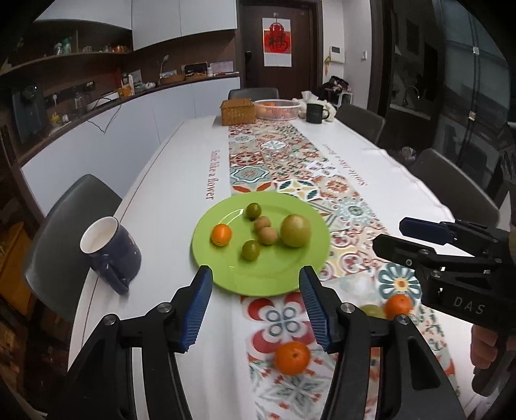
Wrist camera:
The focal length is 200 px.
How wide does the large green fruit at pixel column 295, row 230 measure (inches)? About 1.8 inches, judging by the image.
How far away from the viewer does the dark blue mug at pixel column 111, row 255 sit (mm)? The camera is 220 millimetres from the dark blue mug at pixel column 111, row 255.
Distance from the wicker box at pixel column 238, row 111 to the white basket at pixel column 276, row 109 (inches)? Roughly 7.6 inches in a straight line.
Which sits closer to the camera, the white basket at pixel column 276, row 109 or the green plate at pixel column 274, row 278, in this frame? the green plate
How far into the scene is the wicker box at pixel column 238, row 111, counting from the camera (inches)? Depth: 31.7 inches.
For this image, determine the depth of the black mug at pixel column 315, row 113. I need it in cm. Close to 82.0 centimetres.
